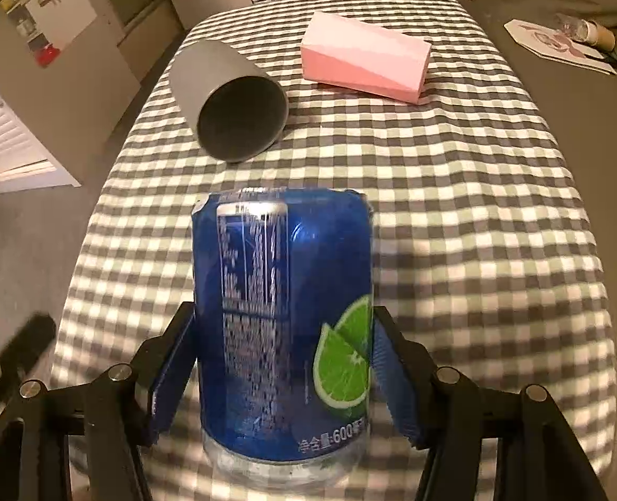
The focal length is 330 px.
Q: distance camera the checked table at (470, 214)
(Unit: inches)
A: 7.3 in
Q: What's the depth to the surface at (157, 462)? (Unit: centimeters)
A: 14.8 cm
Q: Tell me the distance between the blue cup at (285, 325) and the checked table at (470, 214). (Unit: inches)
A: 6.0 in
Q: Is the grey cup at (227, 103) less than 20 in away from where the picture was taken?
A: Yes
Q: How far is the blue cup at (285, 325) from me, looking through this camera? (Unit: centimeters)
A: 8.8 cm
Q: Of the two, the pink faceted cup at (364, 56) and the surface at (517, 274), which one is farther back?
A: The pink faceted cup at (364, 56)
